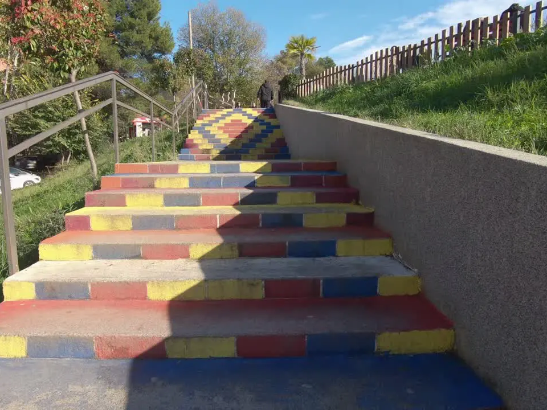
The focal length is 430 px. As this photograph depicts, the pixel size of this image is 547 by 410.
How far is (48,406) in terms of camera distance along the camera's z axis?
6.10ft

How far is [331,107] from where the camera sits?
27.6ft

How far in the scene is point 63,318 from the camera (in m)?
2.46

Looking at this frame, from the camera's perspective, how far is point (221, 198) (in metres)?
4.12

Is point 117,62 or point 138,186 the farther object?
point 117,62

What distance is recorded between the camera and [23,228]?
4.37 metres

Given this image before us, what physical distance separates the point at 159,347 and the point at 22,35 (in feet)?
20.1

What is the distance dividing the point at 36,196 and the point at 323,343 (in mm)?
7112

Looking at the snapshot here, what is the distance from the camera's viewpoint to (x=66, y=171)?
13208 mm

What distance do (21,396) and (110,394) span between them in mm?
408

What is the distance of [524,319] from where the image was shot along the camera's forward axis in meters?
1.78

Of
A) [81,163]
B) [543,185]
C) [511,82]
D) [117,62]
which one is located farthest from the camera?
[117,62]

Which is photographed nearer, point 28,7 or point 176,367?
point 176,367

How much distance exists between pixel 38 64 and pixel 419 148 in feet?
22.2

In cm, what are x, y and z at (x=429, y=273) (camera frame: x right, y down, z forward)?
(94, 42, 266)

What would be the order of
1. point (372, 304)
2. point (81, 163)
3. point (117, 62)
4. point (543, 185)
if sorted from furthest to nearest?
point (117, 62), point (81, 163), point (372, 304), point (543, 185)

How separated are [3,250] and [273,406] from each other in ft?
8.84

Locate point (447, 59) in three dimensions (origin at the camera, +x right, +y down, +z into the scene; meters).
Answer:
(2.88, -2.42, 7.32)

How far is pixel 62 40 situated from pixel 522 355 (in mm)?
6798

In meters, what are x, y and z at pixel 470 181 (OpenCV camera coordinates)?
(0.97, -0.12, 2.18)

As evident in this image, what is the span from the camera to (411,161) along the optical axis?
9.44 feet

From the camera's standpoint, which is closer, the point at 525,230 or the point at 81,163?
the point at 525,230

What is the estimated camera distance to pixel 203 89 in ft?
55.7
